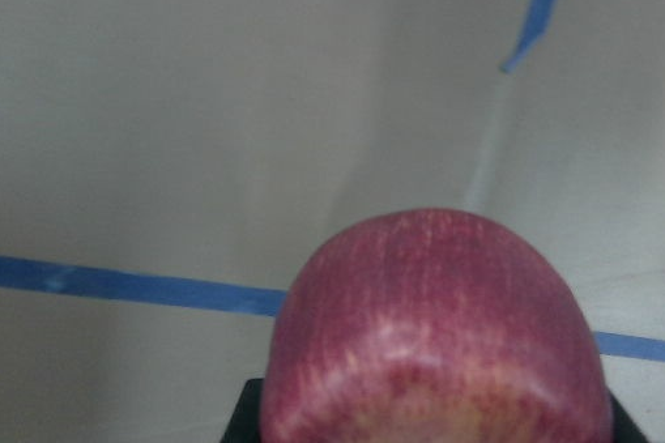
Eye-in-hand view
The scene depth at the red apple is 11 cm.
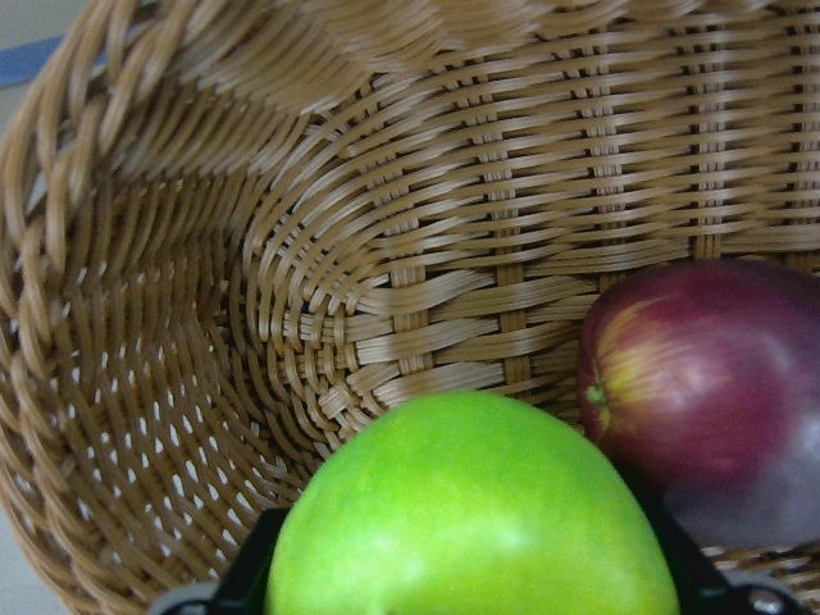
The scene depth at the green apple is 11 cm.
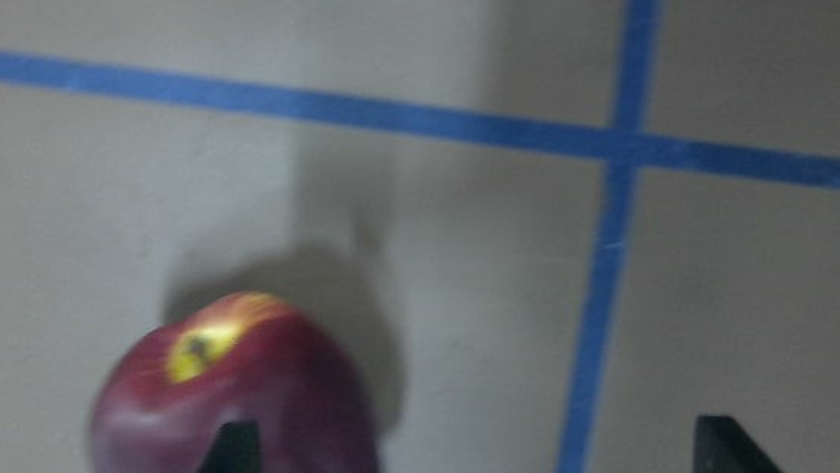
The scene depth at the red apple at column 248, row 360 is 18 cm.
